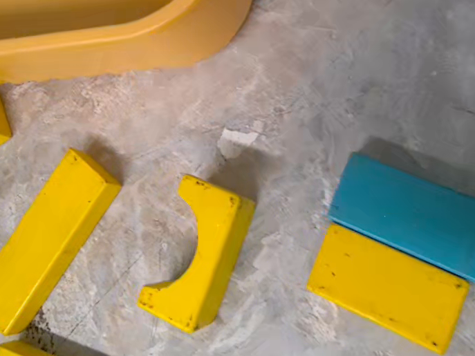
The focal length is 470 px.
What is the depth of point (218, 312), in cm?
22.0
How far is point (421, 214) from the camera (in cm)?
19.1
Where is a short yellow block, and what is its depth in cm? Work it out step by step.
Pixel: (377, 281)
Opposite edges: (373, 321), (403, 253)
Size in pixels = √((403 − 373)² + (321 − 253)²) = 74 px
Physical size ≈ 2.9 cm
Depth = focal length × physical size ÷ size in pixels = 470 × 2.9 ÷ 74 = 18.4 cm
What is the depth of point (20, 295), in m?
0.231
